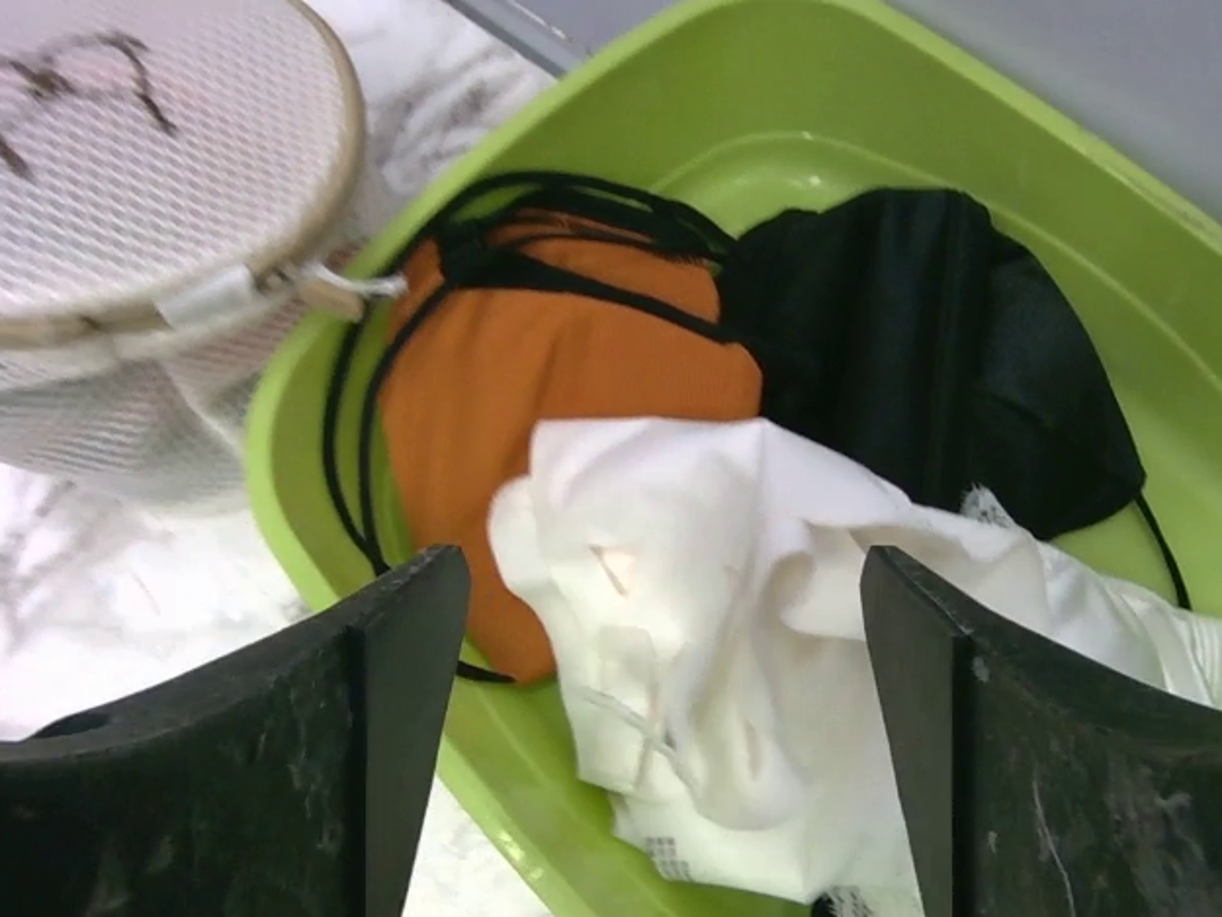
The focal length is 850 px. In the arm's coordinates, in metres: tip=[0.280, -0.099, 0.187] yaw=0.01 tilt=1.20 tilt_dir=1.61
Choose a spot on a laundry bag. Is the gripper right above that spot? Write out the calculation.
Laundry bag: pixel (114, 126)
Spot straight below the gripper: (700, 634)
Error right in the image ≈ -0.154 m
Error up in the image ≈ 0.132 m
Image right, in the arm's axes = (cos(yaw), sin(yaw)) = (cos(0.01), sin(0.01)) = (1.000, 0.010)
Image up, in the arm's axes = (-sin(yaw), cos(yaw)) = (-0.010, 1.000)
Move = error right × image right + error up × image up = -0.154 × (1.000, 0.010) + 0.132 × (-0.010, 1.000) = (-0.155, 0.130) m
Goal = tip + move = (0.280, -0.099) + (-0.155, 0.130) = (0.125, 0.031) m
Distance to move = √((-0.155)² + 0.130²) = 0.202 m
Lined up (within 0.02 m)? 0.202 ≥ 0.02, so no
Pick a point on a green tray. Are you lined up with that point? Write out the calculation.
Green tray: pixel (781, 96)
Spot straight below the gripper: (700, 634)
Error right in the image ≈ 0.033 m
Error up in the image ≈ 0.214 m
Image right, in the arm's axes = (cos(yaw), sin(yaw)) = (cos(0.01), sin(0.01)) = (1.000, 0.010)
Image up, in the arm's axes = (-sin(yaw), cos(yaw)) = (-0.010, 1.000)
Move = error right × image right + error up × image up = 0.033 × (1.000, 0.010) + 0.214 × (-0.010, 1.000) = (0.031, 0.214) m
Goal = tip + move = (0.280, -0.099) + (0.031, 0.214) = (0.311, 0.115) m
Distance to move = √(0.031² + 0.214²) = 0.216 m
Lined up (within 0.02 m)? 0.216 ≥ 0.02, so no
